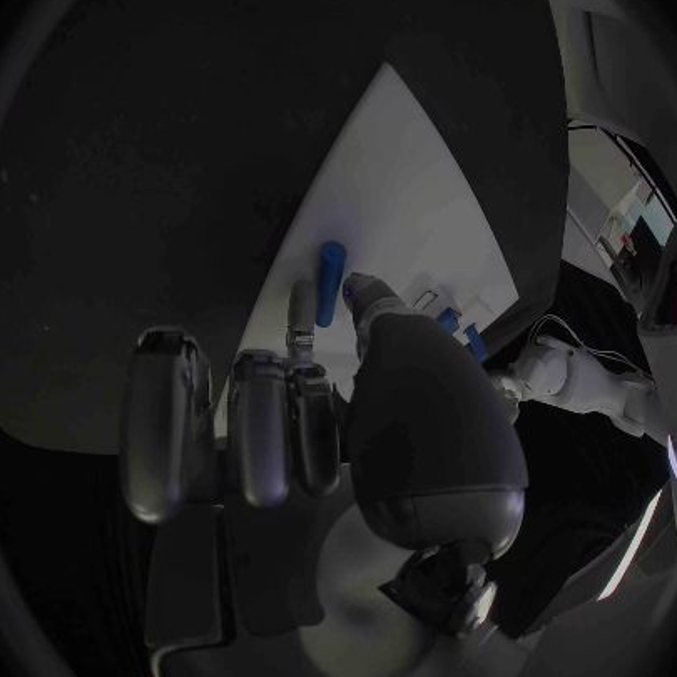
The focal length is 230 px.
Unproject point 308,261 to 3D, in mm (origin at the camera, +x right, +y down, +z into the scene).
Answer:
(-19, -38, 136)

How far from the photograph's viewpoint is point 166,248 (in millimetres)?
97

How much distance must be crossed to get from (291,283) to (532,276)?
377mm

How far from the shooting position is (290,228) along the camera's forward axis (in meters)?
0.117

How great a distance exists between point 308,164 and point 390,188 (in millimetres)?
49

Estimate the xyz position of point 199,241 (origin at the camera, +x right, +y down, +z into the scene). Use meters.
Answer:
(-0.075, -0.042, 0.103)

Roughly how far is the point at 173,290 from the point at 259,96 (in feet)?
0.333

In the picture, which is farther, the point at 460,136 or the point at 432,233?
the point at 432,233

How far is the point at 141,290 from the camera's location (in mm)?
106

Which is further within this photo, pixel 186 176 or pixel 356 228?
pixel 356 228

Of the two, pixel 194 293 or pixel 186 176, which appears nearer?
pixel 186 176

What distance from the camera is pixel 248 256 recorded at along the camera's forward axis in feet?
0.398

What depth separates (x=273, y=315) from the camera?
160mm

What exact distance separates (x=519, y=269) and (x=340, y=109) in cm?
29.5

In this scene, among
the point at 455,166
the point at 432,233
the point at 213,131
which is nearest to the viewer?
the point at 213,131

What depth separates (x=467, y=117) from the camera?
93 mm

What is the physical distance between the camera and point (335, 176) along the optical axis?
102 millimetres

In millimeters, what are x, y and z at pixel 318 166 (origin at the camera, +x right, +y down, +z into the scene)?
(-10, -68, 98)

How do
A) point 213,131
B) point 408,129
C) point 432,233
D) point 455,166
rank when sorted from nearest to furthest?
point 213,131 < point 408,129 < point 455,166 < point 432,233

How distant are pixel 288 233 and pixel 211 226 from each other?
0.042m

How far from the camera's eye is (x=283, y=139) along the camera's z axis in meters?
0.084

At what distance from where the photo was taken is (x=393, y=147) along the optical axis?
0.099 metres

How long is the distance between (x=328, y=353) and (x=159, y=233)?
170 mm
